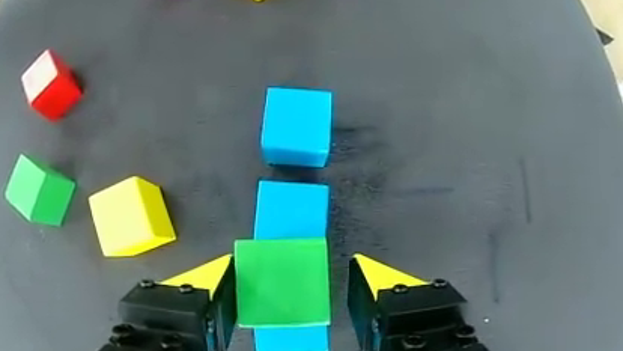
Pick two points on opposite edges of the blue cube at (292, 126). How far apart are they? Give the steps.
True size: about 3.0 cm
Opposite edges: (263, 125), (330, 129)
Size in the image = sqrt((330 - 263)^2 + (129 - 125)^2) = 67 px
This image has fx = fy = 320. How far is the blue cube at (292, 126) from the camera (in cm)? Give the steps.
Distance from the camera = focal length * true size / size in the image = 320 * 3.0 / 67 = 14.3 cm
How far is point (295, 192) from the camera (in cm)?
13.3
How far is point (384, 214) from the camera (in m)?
0.160
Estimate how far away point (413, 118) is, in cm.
17.7
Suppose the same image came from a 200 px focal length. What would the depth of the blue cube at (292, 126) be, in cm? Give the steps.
Distance from the camera = focal length * true size / size in the image = 200 * 3.0 / 67 = 9.0 cm
